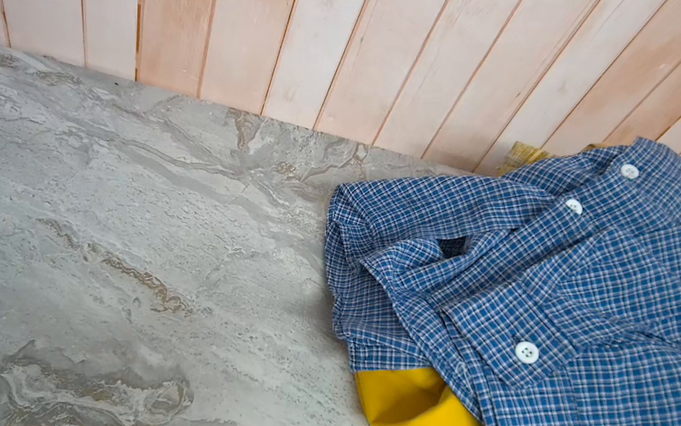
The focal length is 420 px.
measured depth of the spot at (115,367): 23.4cm
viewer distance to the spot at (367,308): 28.9cm
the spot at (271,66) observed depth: 44.9cm
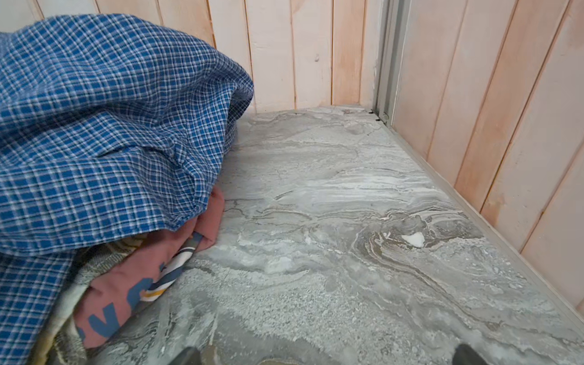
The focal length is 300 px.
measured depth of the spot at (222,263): 26.9cm
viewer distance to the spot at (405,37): 47.5cm
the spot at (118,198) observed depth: 19.2cm
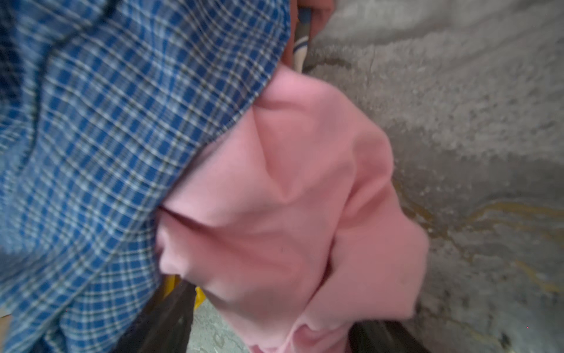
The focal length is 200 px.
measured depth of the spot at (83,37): 6.2cm
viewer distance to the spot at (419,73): 9.1cm
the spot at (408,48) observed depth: 9.3cm
